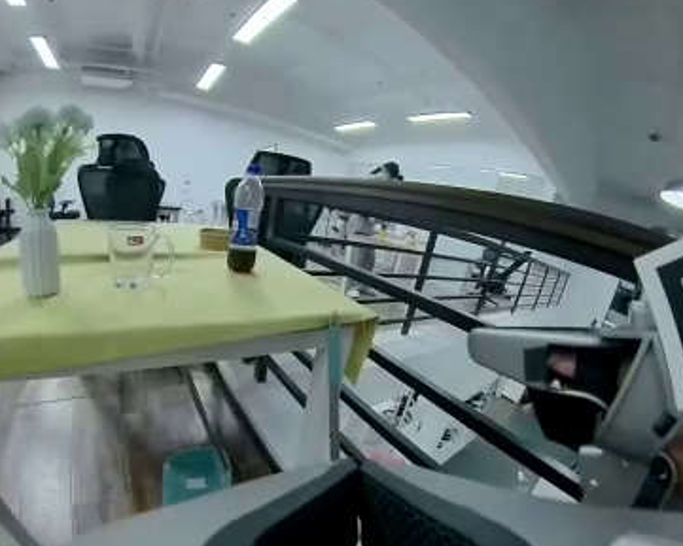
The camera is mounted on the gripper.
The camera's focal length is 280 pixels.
(1) In terms of distance from the camera, does the point at (246, 186) exceed the point at (572, 303)? (yes/no)
Solution: no
(2) Calculate the distance from the point at (95, 310) to the point at (572, 303). Tell me briefly.
Solution: 737.3 cm
(3) Quick one: depth of the point at (95, 310)? Tell me briefly.
Solution: Approximately 31.5 cm.
(4) Need the farther of the point at (595, 358) and the point at (95, 325) from the camera. Tell me briefly.
Solution: The point at (95, 325) is further away.
(5) Work out how far the point at (135, 420) is from the camera's viewpoint. Tell me briefly.
Solution: Maybe 95.5 cm.
(6) Given 500 cm, is the point at (400, 416) nearer the camera than that? (yes/no)
Solution: yes
(7) What is the true 3D distance from the point at (95, 325) to the point at (246, 186)? Tell me briefly.
Solution: It's about 40.9 cm.
(8) What's the distance between the point at (135, 420) and the point at (595, 358)? Tell me briefly.
Solution: It comes to 143.3 cm.
